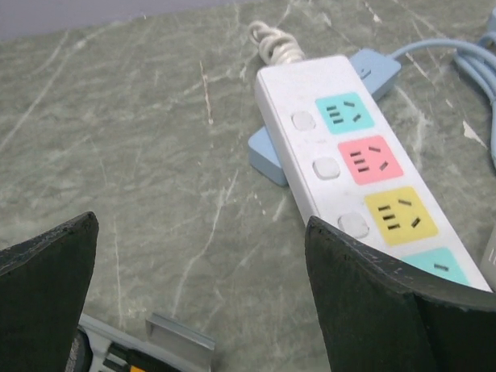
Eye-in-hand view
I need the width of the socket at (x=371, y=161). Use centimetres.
3.3
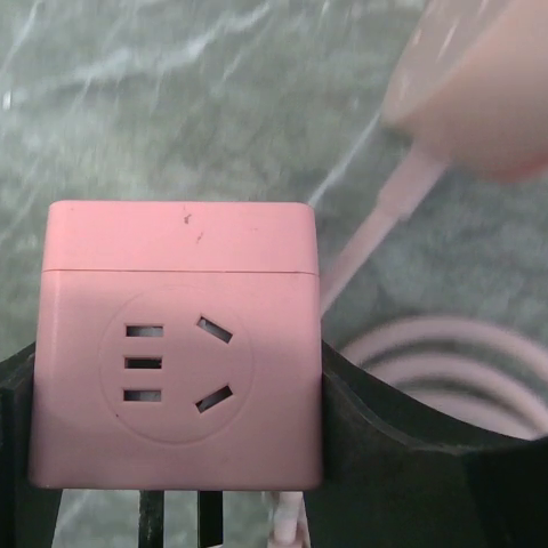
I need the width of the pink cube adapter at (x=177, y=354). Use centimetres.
5.7
